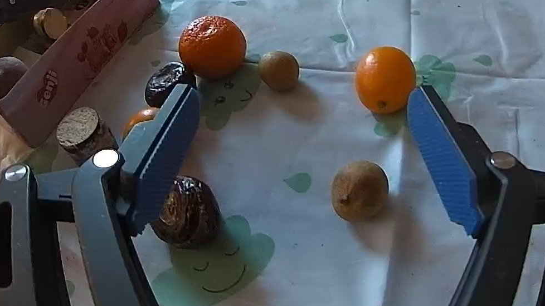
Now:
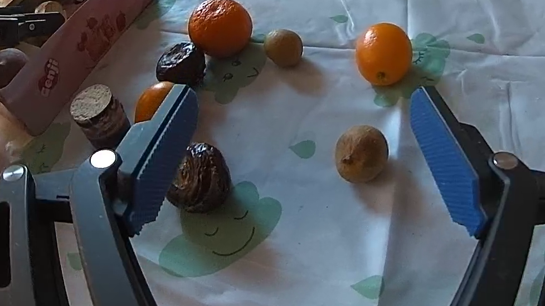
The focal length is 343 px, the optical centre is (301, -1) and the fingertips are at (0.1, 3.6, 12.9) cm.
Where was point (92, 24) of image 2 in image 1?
[93, 33]
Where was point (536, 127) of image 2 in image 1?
out of view
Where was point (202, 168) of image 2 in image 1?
[190, 206]
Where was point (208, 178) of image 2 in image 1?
[196, 217]
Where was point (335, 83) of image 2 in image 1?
[333, 110]
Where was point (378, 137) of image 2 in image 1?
[377, 175]
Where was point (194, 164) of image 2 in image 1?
[181, 201]
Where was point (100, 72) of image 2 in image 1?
[93, 90]
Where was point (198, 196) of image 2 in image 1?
[186, 234]
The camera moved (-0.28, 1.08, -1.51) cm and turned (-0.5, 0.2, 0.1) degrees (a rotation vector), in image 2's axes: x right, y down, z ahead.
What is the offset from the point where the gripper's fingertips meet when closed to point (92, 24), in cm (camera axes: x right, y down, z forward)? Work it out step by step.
Match in image 1: (93, 33)
Lens distortion: too large to triangulate
Depth ≈ 24.4 cm
Right of the camera ≈ -17.3 cm
Down from the camera ≈ 2.1 cm
From the fingertips = (right, down, depth) - fingertips = (-17.3, 2.1, 24.4) - (0.1, 3.6, 12.9) = (-17.4, -1.5, 11.5) cm
If I closed now, would that point be between the fingertips? no
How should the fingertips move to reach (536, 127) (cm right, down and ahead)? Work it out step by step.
Match in image 1: out of view, so can't triangulate
Depth ≈ 15.3 cm
Right of the camera ≈ 13.5 cm
Down from the camera ≈ 7.4 cm
From the fingertips = (right, down, depth) - fingertips = (13.5, 7.4, 15.3) - (0.1, 3.6, 12.9) = (13.4, 3.8, 2.4) cm
If I closed now, would that point be between the fingertips? no
